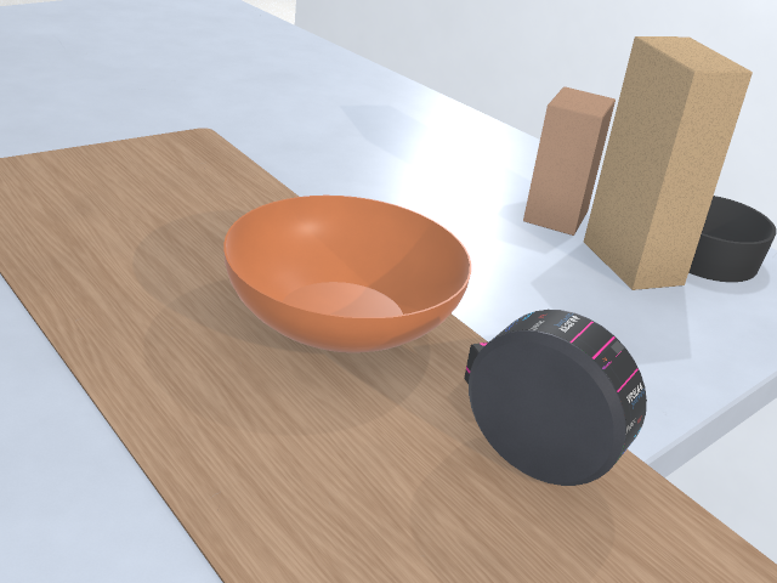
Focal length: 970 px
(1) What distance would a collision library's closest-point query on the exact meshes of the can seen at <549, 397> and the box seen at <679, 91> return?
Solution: 7.7in
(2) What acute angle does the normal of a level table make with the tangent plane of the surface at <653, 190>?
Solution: 1°
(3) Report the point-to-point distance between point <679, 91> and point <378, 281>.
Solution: 8.9in
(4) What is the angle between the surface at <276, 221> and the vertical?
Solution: 18°
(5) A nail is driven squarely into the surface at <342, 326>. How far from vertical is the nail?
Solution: 82°
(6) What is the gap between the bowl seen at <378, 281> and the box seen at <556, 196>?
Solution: 5.6in
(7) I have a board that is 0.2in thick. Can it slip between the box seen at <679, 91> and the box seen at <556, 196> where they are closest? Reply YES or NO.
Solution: YES
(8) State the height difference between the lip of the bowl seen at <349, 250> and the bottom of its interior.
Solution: 1.8in
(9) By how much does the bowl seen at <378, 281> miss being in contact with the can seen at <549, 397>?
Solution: 1.7in
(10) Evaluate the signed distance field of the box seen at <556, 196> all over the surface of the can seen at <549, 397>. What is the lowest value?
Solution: 9.8in
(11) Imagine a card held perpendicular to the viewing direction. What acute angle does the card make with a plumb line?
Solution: 31°
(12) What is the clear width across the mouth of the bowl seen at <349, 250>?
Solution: 5.7in
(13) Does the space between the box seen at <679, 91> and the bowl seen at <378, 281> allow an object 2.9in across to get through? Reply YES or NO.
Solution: YES
